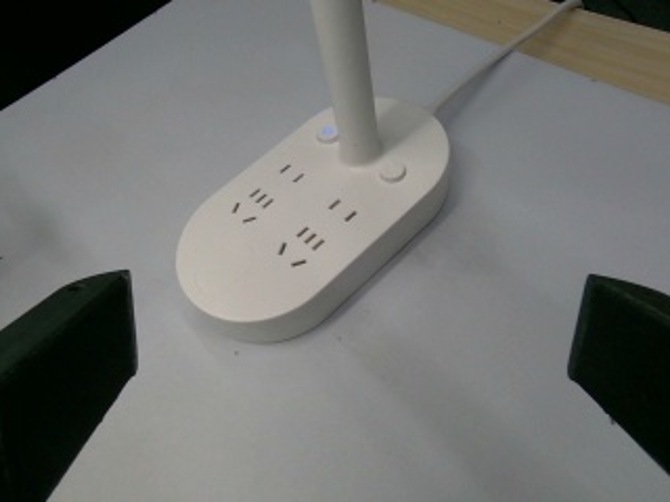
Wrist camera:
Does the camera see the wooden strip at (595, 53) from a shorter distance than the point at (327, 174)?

no

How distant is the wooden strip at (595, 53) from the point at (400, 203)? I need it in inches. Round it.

Roughly 9 inches.

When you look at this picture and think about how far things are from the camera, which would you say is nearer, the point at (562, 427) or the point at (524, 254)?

That's the point at (562, 427).

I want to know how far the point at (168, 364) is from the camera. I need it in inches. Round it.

The camera is 10 inches from the point at (168, 364).

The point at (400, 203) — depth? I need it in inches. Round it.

10 inches or so.

